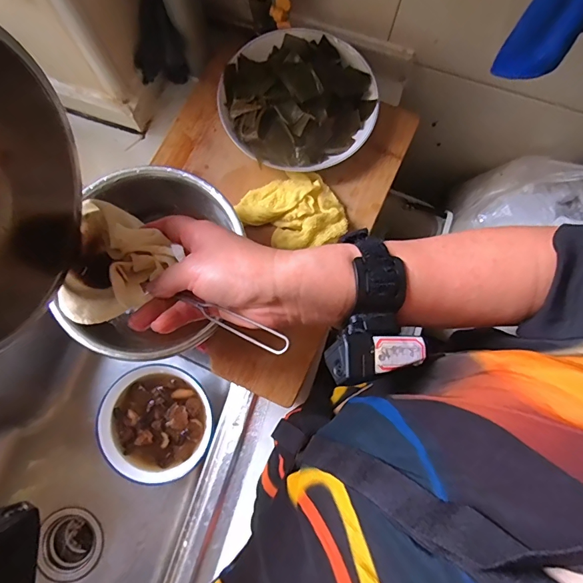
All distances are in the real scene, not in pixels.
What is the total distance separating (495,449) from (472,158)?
28.29 inches

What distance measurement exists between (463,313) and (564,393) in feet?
0.36

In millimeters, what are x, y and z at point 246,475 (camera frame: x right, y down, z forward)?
(-58, 236, 533)

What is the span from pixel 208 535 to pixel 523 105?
0.76m

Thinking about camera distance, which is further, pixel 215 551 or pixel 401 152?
pixel 401 152

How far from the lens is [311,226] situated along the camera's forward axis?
1.727ft

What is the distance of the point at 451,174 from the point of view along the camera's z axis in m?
0.84

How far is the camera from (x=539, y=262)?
11.36 inches

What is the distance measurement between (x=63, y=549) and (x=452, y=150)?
100.3cm

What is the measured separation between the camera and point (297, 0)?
0.58m

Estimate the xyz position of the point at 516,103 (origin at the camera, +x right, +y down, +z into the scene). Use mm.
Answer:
(344, -287, 635)

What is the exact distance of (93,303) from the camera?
1.182ft

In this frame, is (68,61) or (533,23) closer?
(533,23)

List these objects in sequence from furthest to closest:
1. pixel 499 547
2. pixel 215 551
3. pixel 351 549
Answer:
pixel 215 551 → pixel 351 549 → pixel 499 547

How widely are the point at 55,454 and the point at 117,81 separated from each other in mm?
622

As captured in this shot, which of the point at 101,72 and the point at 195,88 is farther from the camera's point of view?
the point at 195,88

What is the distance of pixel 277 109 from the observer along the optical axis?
52.2cm

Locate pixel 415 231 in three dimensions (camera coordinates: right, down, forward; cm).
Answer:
(22.1, -10.6, 74.0)

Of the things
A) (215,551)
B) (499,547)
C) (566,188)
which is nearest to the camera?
(499,547)

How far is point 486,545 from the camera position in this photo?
0.16m

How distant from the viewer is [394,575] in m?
0.18

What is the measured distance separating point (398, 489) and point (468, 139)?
2.303 ft

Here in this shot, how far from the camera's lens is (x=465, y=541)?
167mm
